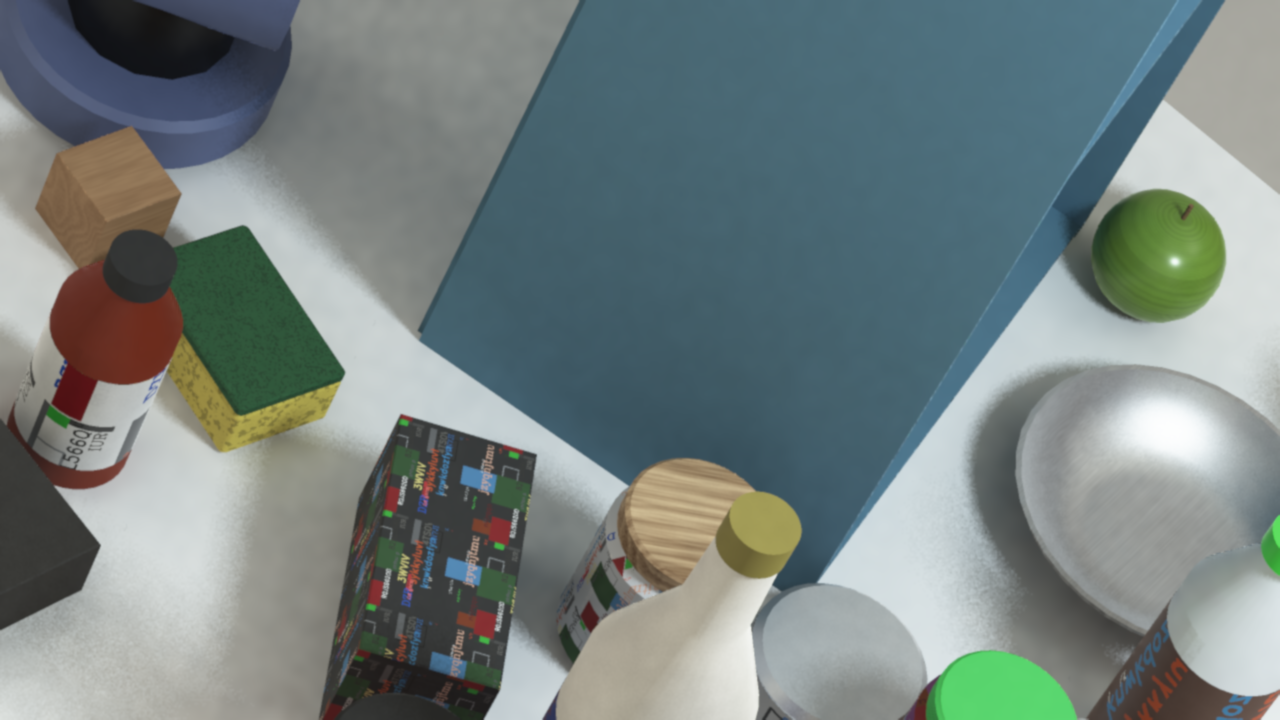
[request] Test: the bottle near (100,363) width greater than 0.028 meters? Format: JSON
[reply] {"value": true}
